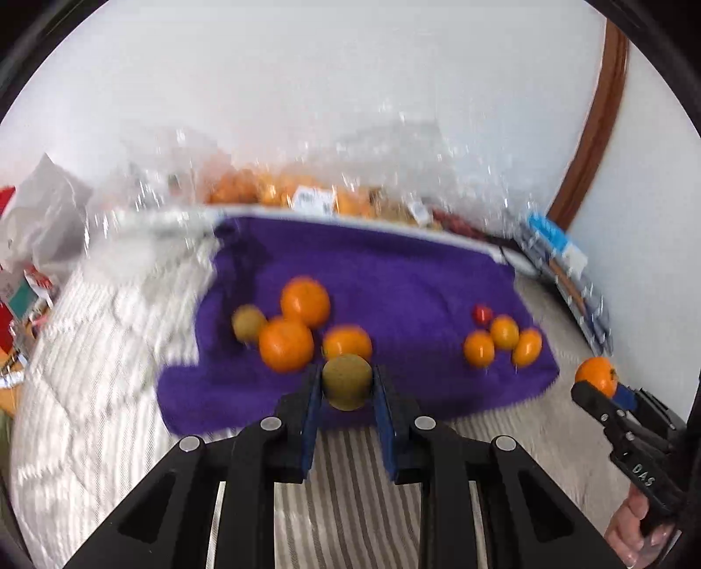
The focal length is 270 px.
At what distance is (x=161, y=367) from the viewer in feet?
0.57

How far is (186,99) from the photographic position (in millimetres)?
268

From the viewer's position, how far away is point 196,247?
0.902 ft

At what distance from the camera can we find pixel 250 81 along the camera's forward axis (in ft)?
0.92

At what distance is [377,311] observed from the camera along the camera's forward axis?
0.847 ft

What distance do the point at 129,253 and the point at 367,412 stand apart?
31.1 centimetres

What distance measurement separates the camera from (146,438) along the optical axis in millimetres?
132

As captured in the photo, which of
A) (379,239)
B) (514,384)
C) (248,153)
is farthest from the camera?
(248,153)

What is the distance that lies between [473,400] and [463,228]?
1.060 feet

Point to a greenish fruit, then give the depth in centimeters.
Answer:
(347,382), 10.9 centimeters

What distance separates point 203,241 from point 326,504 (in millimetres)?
295

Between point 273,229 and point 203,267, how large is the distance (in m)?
0.09

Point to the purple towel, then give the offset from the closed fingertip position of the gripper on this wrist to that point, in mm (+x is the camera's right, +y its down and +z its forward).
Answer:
(394,280), offset (54, -60, 167)

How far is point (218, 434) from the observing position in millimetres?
153

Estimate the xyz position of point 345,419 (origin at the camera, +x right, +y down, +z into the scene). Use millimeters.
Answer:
(-1, 75, 164)

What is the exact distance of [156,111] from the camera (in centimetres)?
26.2

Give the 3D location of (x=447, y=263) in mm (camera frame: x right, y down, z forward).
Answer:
(132, -52, 332)

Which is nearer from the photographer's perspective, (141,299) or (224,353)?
(224,353)

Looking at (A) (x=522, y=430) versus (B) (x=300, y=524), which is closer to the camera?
(B) (x=300, y=524)
